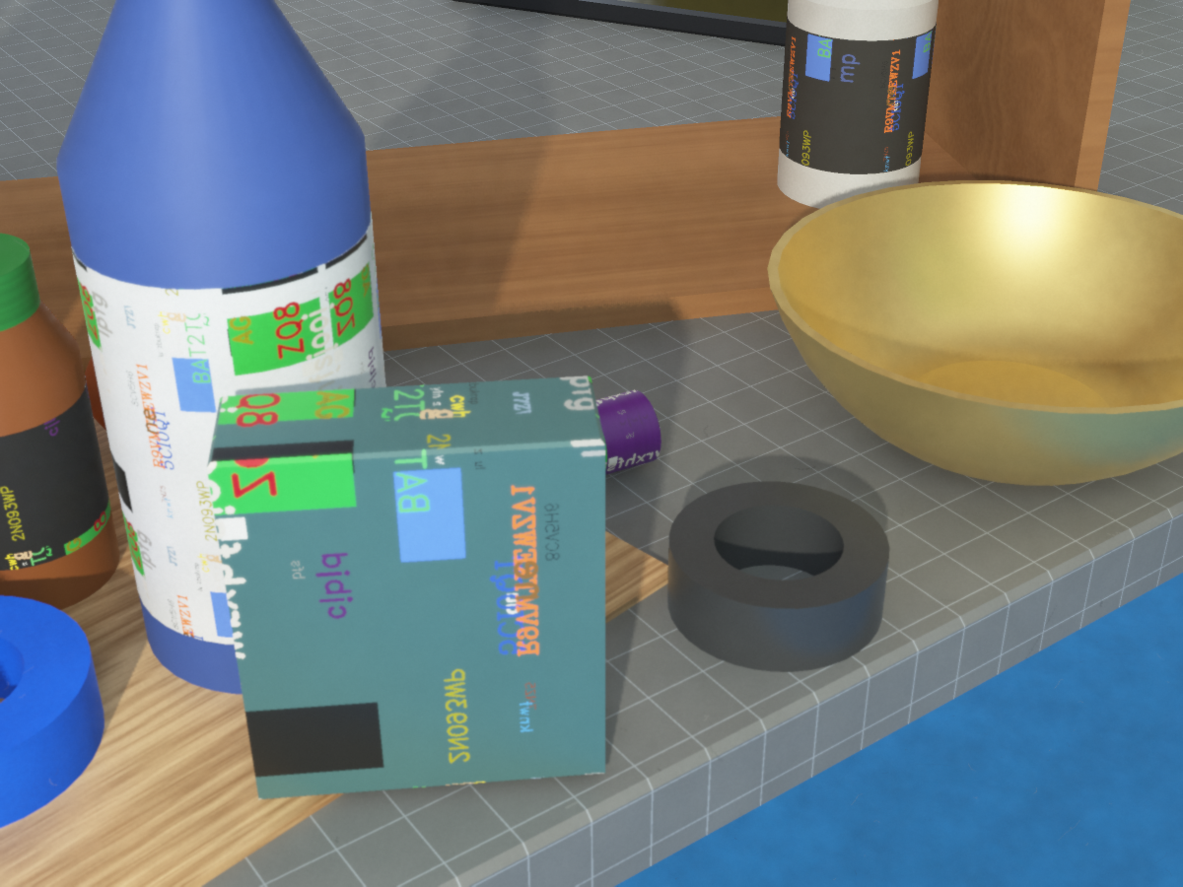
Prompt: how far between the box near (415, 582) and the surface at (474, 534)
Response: Around 1.6cm.

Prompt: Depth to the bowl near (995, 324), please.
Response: Somewhere near 51.1cm.

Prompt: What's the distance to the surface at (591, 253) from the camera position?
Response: Somewhere near 55.9cm.

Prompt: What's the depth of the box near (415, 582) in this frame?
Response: 31.5cm or so.

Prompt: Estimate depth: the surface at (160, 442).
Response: Maybe 33.7cm.

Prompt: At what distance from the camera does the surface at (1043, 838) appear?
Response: Looks like 153.1cm.

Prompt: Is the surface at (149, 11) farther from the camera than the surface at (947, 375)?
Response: No

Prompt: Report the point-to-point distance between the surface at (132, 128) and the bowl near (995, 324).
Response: 30.0cm

